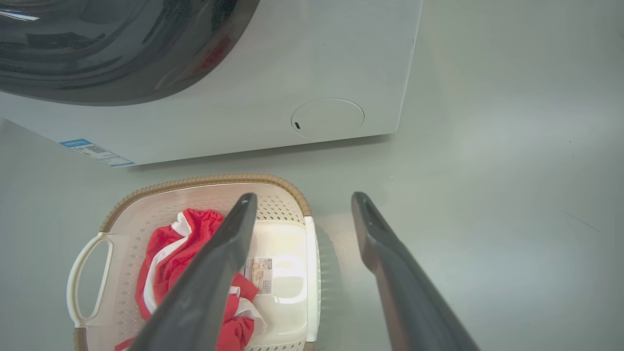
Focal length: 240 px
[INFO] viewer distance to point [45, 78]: 0.269 m
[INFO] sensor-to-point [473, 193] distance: 0.393 m
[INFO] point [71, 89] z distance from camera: 0.283 m
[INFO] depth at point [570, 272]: 0.325 m
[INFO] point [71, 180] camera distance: 0.571 m
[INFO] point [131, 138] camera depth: 0.416 m
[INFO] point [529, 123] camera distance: 0.415 m
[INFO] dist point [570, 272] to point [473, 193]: 0.164 m
